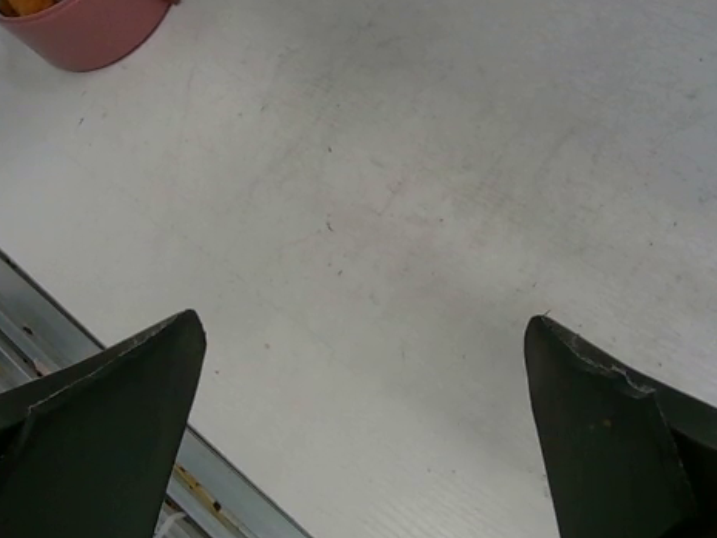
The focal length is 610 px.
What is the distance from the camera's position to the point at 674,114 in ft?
1.15

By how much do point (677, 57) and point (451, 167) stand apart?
0.15m

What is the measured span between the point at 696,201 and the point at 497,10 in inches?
7.35

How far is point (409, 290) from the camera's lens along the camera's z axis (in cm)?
37.1

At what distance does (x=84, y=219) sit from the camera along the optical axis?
46.9 cm

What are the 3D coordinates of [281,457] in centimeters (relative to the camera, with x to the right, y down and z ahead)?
(-4.6, 11.3, 36.6)

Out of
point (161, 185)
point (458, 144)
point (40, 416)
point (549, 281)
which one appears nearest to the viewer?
point (40, 416)

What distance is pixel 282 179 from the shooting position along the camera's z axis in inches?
16.68

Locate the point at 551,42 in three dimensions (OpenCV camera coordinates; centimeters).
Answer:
(12.7, -15.0, 39.0)

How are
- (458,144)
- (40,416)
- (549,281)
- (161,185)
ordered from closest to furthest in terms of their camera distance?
(40,416), (549,281), (458,144), (161,185)

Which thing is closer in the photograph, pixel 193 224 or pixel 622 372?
pixel 622 372

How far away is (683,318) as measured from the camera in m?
0.32

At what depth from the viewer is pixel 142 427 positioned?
4.56 inches

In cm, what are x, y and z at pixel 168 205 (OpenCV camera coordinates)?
(-13.8, -4.6, 44.7)

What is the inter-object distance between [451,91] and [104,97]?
288 mm

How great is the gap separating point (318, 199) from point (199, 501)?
20.6 cm

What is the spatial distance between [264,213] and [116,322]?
131 millimetres

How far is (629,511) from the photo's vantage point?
85mm

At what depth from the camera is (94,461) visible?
3.86 inches

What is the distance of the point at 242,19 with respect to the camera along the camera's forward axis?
47.8 cm

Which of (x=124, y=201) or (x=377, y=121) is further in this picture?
(x=124, y=201)

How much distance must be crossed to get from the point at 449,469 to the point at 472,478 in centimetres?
1.4

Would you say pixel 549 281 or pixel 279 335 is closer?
pixel 549 281
